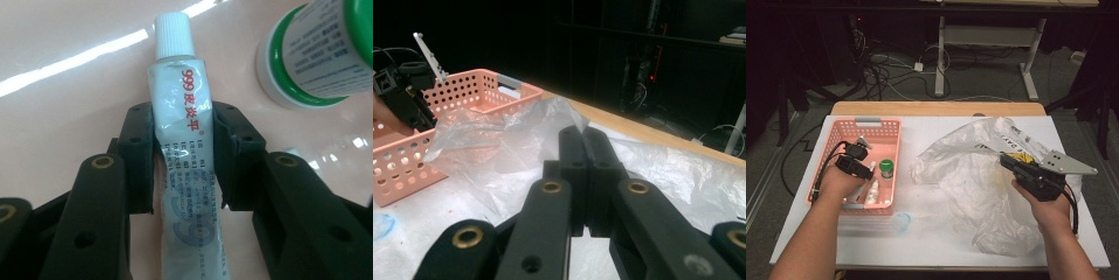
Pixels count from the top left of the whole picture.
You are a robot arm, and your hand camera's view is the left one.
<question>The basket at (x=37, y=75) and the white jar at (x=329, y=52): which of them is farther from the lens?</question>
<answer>the basket</answer>
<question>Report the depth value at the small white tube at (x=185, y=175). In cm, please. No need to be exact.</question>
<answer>10 cm</answer>
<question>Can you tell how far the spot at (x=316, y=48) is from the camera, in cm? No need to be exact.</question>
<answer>8 cm</answer>
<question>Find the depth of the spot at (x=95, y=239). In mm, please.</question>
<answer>52 mm</answer>
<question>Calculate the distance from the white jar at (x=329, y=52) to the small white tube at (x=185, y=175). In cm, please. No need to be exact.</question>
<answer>6 cm</answer>
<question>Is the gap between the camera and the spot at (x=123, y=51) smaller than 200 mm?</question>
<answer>yes</answer>
